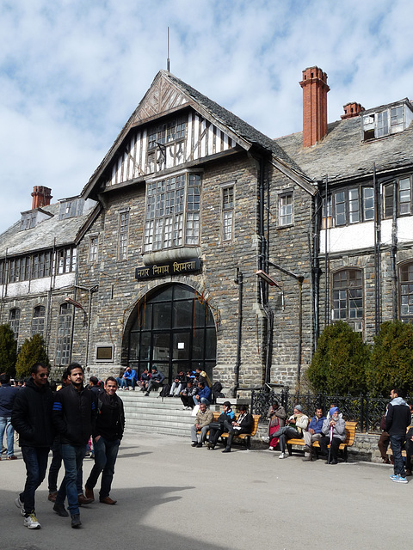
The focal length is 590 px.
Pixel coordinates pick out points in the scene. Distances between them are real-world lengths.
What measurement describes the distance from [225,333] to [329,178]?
6673 mm

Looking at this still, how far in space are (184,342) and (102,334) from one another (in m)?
4.40

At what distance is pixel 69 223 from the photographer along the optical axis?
3347 centimetres

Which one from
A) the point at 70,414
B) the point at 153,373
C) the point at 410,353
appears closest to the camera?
the point at 70,414

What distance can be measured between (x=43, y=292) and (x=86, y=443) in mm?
24459

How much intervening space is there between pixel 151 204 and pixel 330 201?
7929mm

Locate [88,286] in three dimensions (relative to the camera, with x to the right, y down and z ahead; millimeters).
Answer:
(-5567, 547, 27578)

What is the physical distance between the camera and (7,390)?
470 inches

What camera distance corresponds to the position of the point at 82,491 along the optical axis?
7645mm

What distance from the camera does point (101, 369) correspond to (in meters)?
25.3

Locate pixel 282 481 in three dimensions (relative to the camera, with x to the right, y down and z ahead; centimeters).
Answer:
(130, 354, 1003)

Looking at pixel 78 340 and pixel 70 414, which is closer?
pixel 70 414

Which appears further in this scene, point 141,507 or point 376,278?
point 376,278

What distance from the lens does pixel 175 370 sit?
23812mm

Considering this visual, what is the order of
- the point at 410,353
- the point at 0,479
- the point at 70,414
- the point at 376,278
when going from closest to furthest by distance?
the point at 70,414
the point at 0,479
the point at 410,353
the point at 376,278

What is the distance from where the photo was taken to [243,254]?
71.1 feet

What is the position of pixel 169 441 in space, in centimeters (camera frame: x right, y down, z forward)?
(-105, 469, 1652)

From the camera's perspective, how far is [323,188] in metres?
20.7

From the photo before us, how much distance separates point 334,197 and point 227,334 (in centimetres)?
622

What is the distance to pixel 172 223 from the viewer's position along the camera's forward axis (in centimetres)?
2377

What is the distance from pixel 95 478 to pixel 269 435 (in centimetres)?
791

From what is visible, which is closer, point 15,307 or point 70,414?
point 70,414

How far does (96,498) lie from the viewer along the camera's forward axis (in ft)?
26.4
